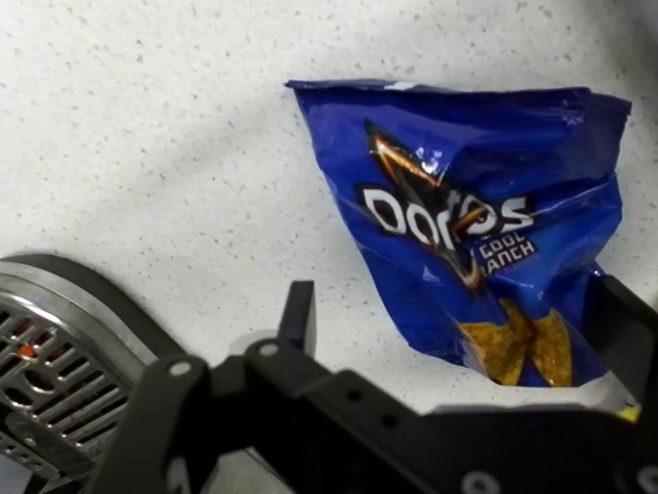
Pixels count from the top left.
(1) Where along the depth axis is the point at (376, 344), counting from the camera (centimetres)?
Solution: 28.2cm
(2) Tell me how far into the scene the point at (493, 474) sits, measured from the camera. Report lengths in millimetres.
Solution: 69mm
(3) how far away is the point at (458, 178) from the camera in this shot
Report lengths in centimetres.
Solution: 15.4cm
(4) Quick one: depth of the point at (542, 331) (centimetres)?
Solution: 17.5cm
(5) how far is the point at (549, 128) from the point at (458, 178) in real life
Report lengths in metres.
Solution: 0.030m
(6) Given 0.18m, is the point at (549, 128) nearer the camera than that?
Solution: Yes
